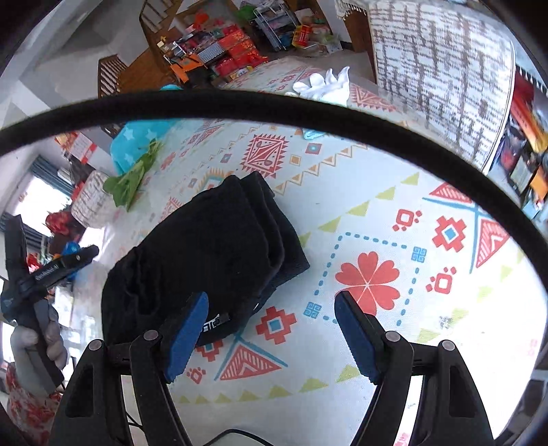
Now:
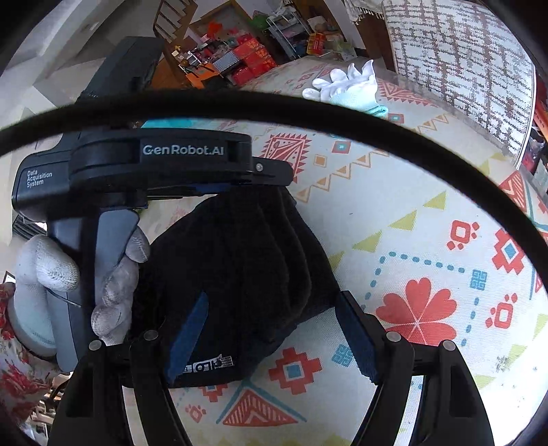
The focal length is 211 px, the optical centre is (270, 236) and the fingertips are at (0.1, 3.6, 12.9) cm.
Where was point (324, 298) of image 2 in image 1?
[295, 266]
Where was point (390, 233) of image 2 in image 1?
[347, 218]
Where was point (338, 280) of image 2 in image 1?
[305, 253]
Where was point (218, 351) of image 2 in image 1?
[215, 313]
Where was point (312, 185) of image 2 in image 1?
[288, 180]
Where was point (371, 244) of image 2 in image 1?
[332, 227]
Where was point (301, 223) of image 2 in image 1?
[278, 210]
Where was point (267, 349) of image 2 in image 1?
[253, 309]
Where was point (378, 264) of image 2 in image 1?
[337, 241]
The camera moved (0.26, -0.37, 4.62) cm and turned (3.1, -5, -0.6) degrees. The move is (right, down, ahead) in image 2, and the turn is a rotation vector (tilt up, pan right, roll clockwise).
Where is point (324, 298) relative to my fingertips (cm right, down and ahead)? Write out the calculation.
Match in image 1: (295, 266)
Lens distortion: too large to triangulate
Depth ≈ 11.6 cm
Right of the camera ≈ 3.1 cm
Down from the camera ≈ 3.6 cm
From the fingertips = (right, down, depth) − fingertips = (3.1, 3.6, 11.6) − (0.1, 3.6, 12.9) = (3.0, 0.0, -1.3) cm
If I closed now, would that point be between the fingertips? maybe
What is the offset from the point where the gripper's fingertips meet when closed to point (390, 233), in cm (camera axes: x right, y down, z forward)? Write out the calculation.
Match in image 1: (347, 218)
Lens distortion: too large to triangulate
Depth ≈ 12.5 cm
Right of the camera ≈ 8.1 cm
Down from the camera ≈ -0.2 cm
From the fingertips = (right, down, depth) − fingertips = (8.1, -0.2, 12.5) − (0.1, 3.6, 12.9) = (8.0, -3.8, -0.4) cm
If I closed now, would that point be between the fingertips? no
